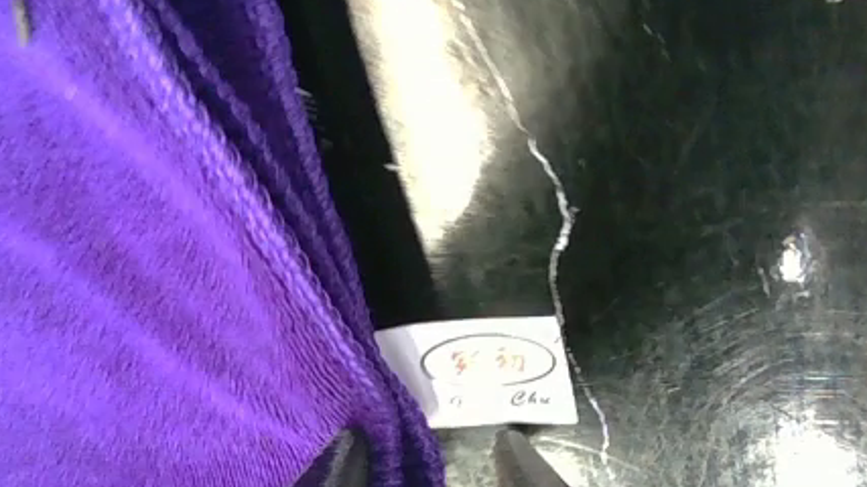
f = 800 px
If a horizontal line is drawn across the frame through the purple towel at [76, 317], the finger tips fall below it.
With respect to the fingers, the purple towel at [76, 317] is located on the left.
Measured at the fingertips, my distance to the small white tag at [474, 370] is 1.8 centimetres.
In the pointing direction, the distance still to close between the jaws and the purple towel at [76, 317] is 2.5 centimetres.
